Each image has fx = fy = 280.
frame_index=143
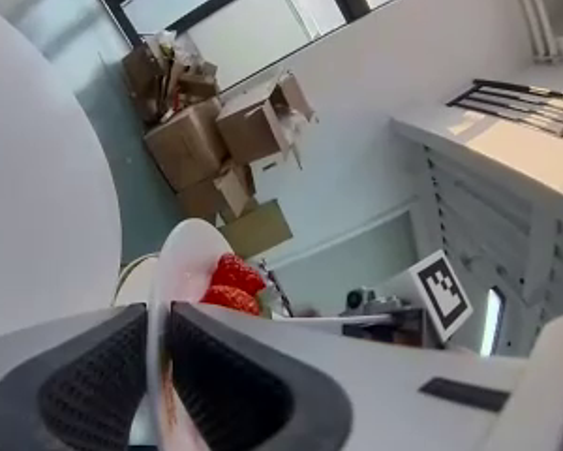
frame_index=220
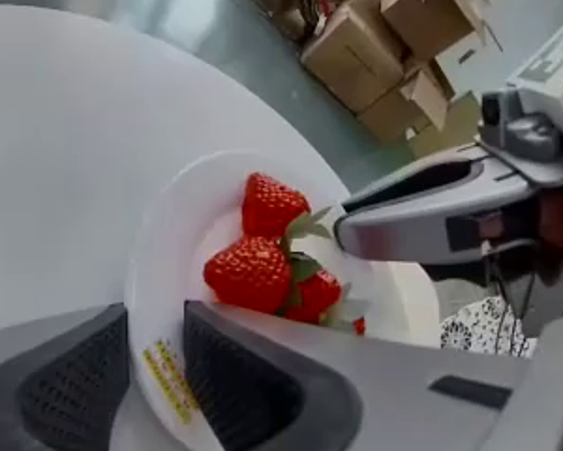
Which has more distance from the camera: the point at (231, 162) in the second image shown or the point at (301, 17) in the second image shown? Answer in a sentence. The point at (301, 17) in the second image shown sits farther back.
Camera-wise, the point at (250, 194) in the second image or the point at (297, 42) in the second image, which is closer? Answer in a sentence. That would be the point at (250, 194) in the second image.
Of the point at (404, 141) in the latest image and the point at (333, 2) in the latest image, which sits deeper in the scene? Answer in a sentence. I'd go with the point at (404, 141) in the latest image.
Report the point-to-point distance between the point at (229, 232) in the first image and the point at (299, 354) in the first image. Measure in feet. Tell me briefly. About 12.0 ft apart.
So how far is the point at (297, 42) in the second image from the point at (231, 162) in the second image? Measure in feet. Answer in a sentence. My estimate is 7.5 ft.
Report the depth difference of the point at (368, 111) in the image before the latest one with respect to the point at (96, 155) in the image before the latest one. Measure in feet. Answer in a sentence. It's 9.7 ft deeper.
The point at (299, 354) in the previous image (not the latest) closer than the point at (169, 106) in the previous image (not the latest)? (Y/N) Y
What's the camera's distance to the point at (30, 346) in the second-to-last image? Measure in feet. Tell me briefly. Roughly 0.2 ft from the viewpoint.
